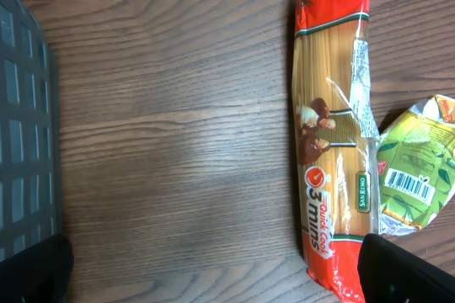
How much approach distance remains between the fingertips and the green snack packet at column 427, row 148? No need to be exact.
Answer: Around 0.14 meters
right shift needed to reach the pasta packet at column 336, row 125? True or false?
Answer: True
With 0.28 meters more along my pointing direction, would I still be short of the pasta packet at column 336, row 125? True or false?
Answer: False
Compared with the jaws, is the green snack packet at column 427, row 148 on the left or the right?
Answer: Right
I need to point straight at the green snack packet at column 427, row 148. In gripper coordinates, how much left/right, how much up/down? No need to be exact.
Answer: Right by 0.19 meters, down by 0.03 meters
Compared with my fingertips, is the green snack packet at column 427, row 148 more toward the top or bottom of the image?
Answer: Top
